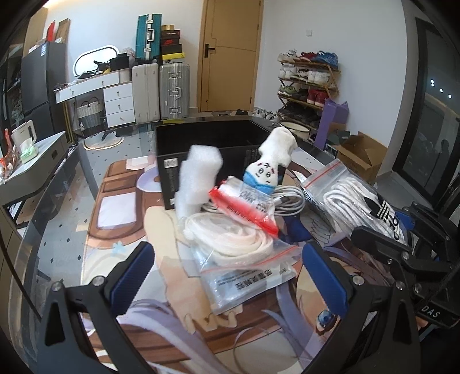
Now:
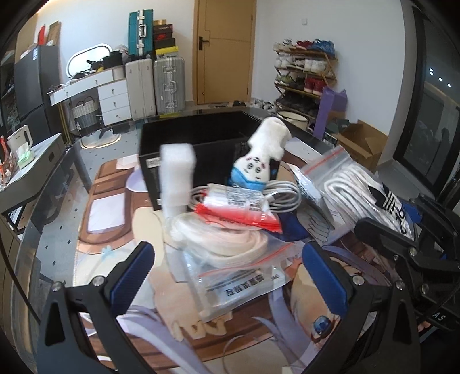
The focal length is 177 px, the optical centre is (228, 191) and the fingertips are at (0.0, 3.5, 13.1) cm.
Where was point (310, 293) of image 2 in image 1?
[314, 289]
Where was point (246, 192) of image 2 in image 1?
[257, 194]
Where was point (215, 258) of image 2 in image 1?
[223, 257]
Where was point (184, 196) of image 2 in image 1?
[205, 195]
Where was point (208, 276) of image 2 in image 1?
[218, 271]
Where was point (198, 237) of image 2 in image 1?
[207, 237]
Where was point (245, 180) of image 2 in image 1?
[256, 183]
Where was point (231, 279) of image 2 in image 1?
[241, 273]
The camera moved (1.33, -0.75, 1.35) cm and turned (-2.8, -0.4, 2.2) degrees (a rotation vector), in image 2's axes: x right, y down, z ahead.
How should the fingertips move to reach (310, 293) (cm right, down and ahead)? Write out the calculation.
In image 1: (314, 289)
Lens distortion: noticeable, but triangulation still works here
With the camera's turn undone = (314, 289) rotated by (2.8, 0.4, -2.2) degrees = (317, 275)
Parallax in y = 275 - 293 = -18 px
Pixels from centre = 275 - 191 = 84 px
Depth = (focal length * move down - pixels from centre * move ahead) / parallax = (177 * (-0.75) - 84 * 1.35) / (-18) = (-132.75 - 113.4) / (-18) = -246.15 / (-18) = 13.7 cm
Right of the camera: about 7.9 cm
Down from the camera: about 9.9 cm
From the fingertips = (right, down, depth) - fingertips = (7.9, 9.9, 13.7) - (0.0, 3.5, 13.1) = (7.9, 6.4, 0.6) cm
If I closed now, would that point be between the fingertips? no
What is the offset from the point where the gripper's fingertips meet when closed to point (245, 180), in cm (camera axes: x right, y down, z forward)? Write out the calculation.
In image 1: (256, 183)
Lens distortion: small
With the camera's turn undone = (256, 183) rotated by (2.8, 0.4, -2.2) degrees = (257, 173)
Parallax in x = 257 - 245 = 12 px
Pixels from centre = 257 - 228 = 29 px
Depth = (focal length * move right - pixels from centre * move ahead) / parallax = (177 * 1.33 - 29 * 1.35) / 12 = (235.41 - 39.15) / 12 = 196.26 / 12 = 16.4 cm
Right of the camera = (x - centre x) * depth / focal length = (245 - 228) * 16.4 / 177 = 1.6 cm
Down from the camera = (y - centre y) * depth / focal length = (180 - 191) * 16.4 / 177 = -1.0 cm
From the fingertips = (right, down, depth) - fingertips = (1.6, -1.0, 16.4) - (0.0, 3.5, 13.1) = (1.6, -4.5, 3.3) cm
If I closed now, would that point be between the fingertips? no
